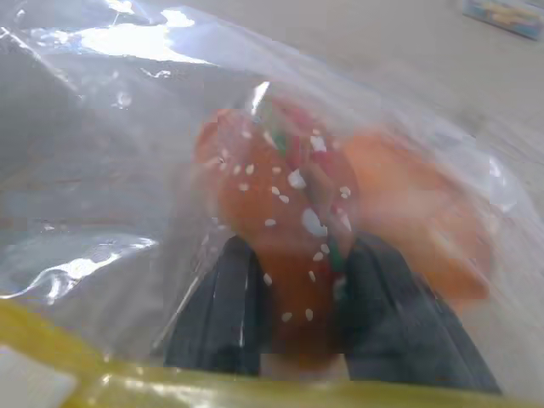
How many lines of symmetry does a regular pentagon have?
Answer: A regular pentagon has five lines of symmetry.
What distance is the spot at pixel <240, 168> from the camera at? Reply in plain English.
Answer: The estimated depth of the spot at pixel <240, 168> from the camera is 7.6 cm.
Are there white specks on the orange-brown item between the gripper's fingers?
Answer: Yes, it is dotted with white specks.
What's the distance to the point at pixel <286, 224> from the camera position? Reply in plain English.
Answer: From where the picture was taken, the point at pixel <286, 224> is about 7.0 cm away.
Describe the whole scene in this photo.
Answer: Dark gripper fingers are around an orange-brown item dotted with white specks, with red and green parts showing, and another orange shape is beside it. Shiny, see-through plastic fills much of the view, with a yellow strip along the bottom. The background is a plain pale surface, with a small colorful item in the top right corner.
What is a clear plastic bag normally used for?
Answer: Holding or packaging items
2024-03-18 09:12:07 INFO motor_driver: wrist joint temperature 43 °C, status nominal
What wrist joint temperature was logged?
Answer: 43 °C
